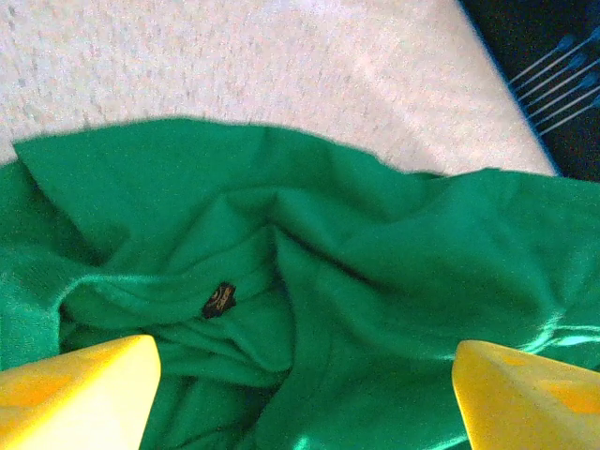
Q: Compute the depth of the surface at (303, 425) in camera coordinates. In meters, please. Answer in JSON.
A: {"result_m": 0.156}
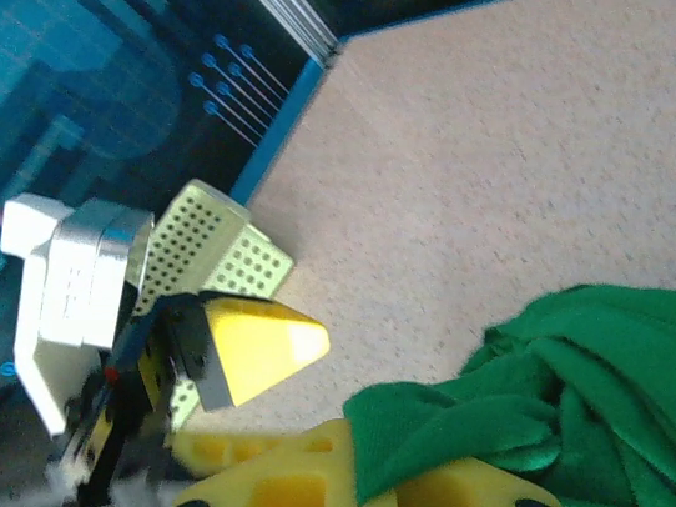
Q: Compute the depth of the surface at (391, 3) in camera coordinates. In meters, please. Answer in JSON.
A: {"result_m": 0.700}
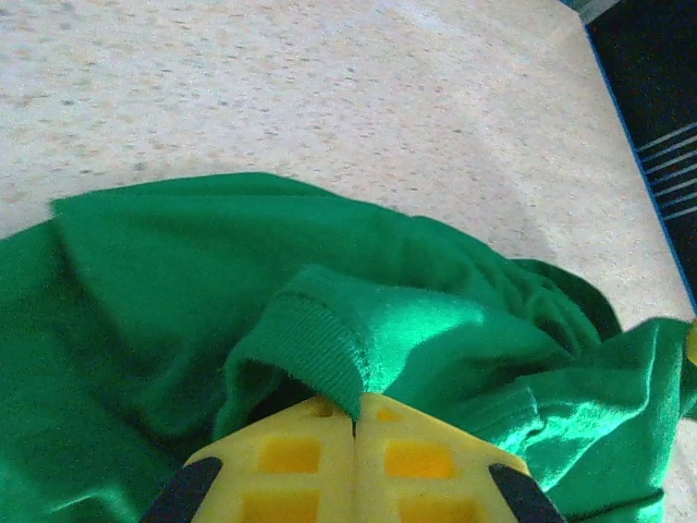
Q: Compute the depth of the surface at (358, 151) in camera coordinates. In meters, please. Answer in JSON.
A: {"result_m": 0.279}
